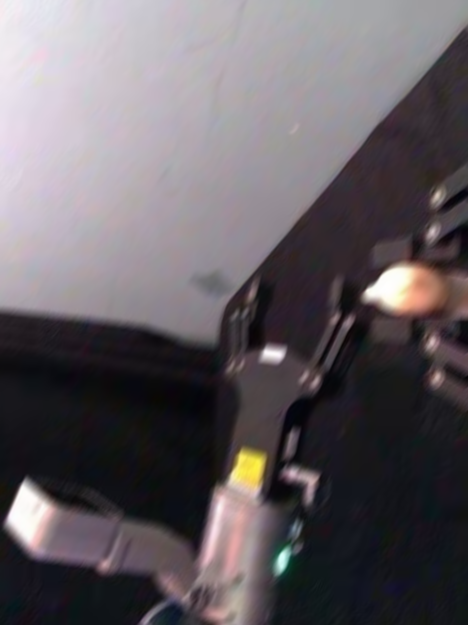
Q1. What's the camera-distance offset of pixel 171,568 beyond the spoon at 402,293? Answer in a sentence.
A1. The additional distance from the camera to pixel 171,568, beyond the spoon at 402,293, is 13.6 centimeters.

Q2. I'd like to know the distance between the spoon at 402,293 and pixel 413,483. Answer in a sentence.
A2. distance from the spoon at 402,293 to pixel 413,483 is roughly 28.9 centimeters

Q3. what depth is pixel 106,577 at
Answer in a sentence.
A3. The distance from the camera to pixel 106,577 comes out to 78.7 centimeters.

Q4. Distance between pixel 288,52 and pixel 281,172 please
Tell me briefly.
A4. Straight-line distance, pixel 288,52 to pixel 281,172: 15.5 centimeters.

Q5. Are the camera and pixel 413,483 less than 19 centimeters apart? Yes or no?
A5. no

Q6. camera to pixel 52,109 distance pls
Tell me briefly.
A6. Along the camera's viewing axis, pixel 52,109 is 50.8 centimeters out.

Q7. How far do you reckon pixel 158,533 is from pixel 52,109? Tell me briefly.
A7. Pixel 158,533 and pixel 52,109 are 42.0 centimeters apart.

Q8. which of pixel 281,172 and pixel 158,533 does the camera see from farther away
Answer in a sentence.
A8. Given pixel 281,172 and pixel 158,533, the farther one from the lens is pixel 281,172.

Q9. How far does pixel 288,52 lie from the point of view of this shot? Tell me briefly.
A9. Pixel 288,52 lies at roughly 45.4 centimeters from the camera.

